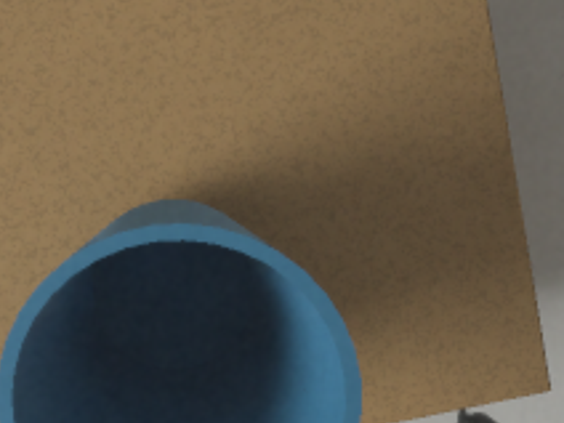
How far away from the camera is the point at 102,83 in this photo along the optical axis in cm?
27.9

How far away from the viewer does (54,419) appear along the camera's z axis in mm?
226

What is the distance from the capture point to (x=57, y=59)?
276 mm

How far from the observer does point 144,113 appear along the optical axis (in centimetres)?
28.1

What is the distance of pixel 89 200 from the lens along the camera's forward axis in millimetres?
283

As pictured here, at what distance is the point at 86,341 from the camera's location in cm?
26.8

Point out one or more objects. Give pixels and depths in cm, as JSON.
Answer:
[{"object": "box", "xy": [73, 115], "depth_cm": 27.9}, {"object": "cup", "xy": [179, 392], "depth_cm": 27.6}]
